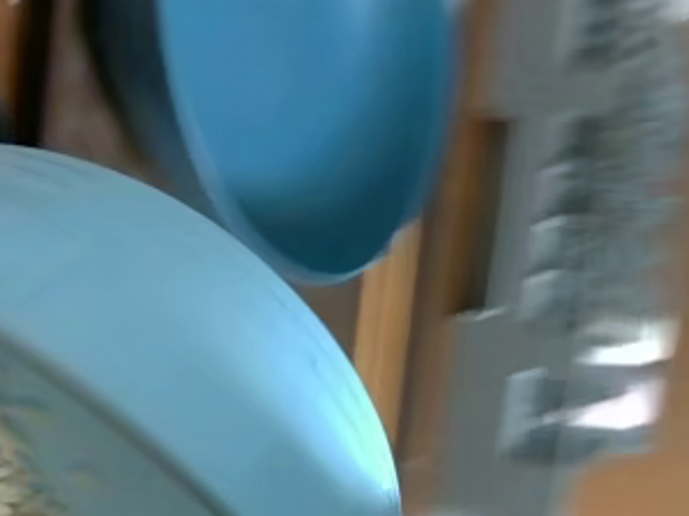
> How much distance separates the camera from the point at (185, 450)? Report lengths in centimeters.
roughly 6.3 cm
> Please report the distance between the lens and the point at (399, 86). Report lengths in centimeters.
roughly 37.3 cm
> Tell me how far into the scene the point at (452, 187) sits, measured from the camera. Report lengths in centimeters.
roughly 54.0 cm
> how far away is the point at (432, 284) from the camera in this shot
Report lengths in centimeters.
roughly 52.3 cm
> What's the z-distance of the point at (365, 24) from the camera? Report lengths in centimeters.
roughly 36.9 cm
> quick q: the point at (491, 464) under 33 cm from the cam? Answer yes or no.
no
